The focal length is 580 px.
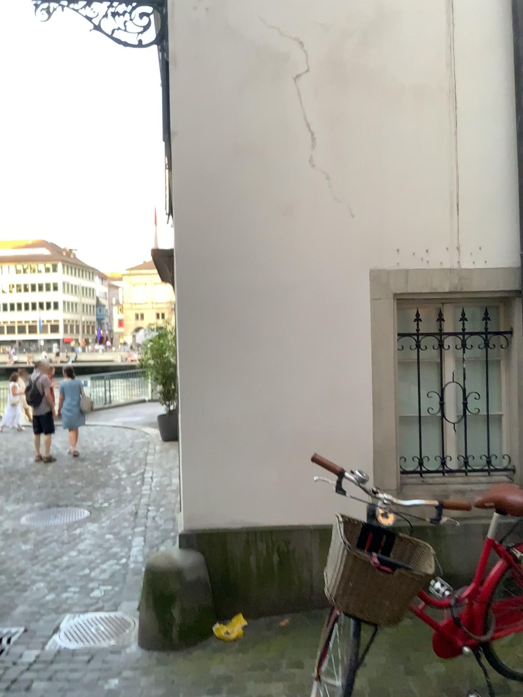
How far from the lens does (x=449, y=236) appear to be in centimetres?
366

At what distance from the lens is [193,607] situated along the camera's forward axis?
11.0ft

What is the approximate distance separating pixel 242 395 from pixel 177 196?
131 cm

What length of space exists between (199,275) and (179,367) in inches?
23.0

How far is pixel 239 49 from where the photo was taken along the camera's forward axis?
142 inches

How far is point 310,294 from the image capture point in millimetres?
3621

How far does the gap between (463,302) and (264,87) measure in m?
1.89

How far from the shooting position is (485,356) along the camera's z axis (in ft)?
12.8

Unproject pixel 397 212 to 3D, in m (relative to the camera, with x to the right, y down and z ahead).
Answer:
(0.86, -0.80, 3.64)

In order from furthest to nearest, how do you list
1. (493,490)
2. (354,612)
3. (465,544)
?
(465,544), (493,490), (354,612)

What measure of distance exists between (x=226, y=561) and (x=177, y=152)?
8.33 ft

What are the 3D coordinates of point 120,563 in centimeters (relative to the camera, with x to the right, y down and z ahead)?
(-111, 176, 459)

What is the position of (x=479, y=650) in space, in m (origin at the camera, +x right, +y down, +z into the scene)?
(0.95, 1.35, 2.54)

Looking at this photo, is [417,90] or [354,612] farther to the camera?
[417,90]

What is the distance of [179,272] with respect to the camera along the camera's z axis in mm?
3600

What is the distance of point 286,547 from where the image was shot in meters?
3.61

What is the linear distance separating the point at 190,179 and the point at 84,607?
2.90 metres

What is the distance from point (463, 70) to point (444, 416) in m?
2.22

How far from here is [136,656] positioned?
313cm

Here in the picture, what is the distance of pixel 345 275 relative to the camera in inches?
143

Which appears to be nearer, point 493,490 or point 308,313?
point 493,490

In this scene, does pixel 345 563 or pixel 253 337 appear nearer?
pixel 345 563

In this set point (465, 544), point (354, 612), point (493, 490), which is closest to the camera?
point (354, 612)
